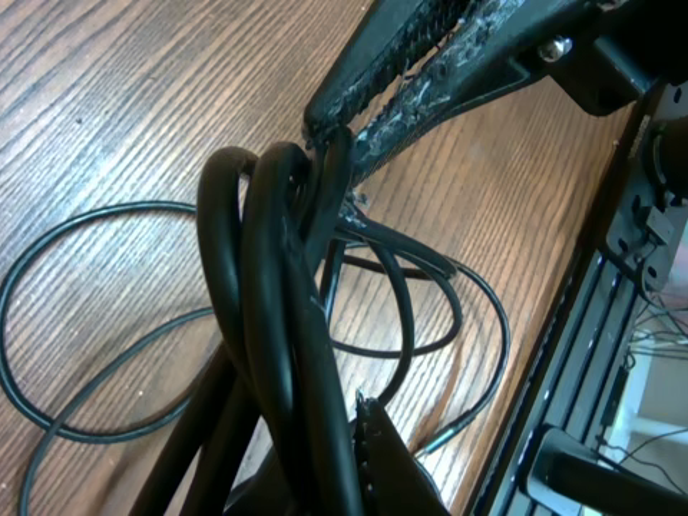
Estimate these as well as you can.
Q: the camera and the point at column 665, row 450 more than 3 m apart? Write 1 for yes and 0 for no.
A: 0
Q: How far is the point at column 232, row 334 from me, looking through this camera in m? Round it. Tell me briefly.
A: Estimated at 0.07 m.
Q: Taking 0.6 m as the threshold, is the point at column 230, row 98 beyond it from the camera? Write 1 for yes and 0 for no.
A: 0
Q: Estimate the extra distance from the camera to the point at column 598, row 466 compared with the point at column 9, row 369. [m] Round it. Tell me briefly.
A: Roughly 0.07 m farther from the camera.
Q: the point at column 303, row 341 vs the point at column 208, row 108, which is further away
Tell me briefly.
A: That would be the point at column 208, row 108.
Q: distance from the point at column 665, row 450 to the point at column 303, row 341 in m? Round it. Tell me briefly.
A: Looks like 1.82 m.
